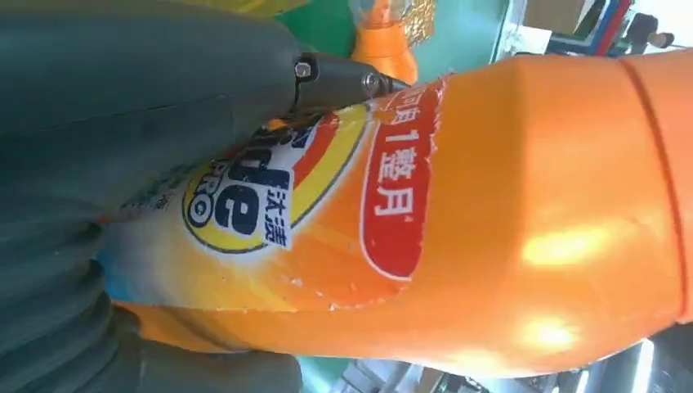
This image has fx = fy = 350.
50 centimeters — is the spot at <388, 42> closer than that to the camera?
yes
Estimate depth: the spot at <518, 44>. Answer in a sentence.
The camera sees the spot at <518, 44> at a depth of 93.3 centimeters.
